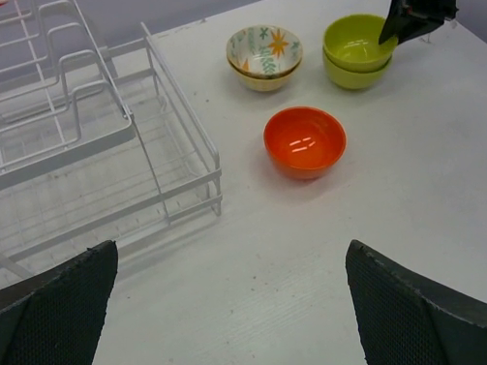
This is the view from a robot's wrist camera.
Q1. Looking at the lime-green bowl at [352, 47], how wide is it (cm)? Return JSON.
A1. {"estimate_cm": 11.3}

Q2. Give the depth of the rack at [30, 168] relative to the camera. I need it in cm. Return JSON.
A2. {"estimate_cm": 26.2}

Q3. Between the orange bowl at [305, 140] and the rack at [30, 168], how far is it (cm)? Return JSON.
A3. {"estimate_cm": 37.7}

